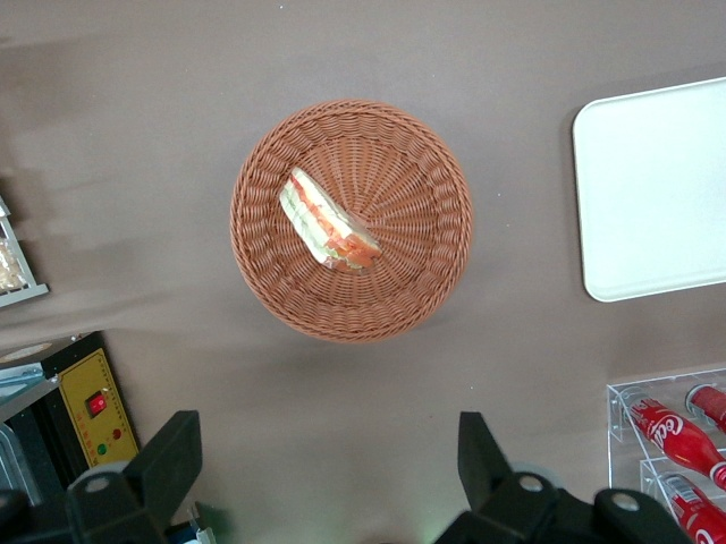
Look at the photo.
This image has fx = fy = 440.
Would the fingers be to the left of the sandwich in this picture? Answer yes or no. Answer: No.
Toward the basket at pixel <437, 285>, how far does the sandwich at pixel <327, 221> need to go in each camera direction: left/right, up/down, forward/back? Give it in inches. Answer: right by 5.2, down by 2.8, forward by 3.2
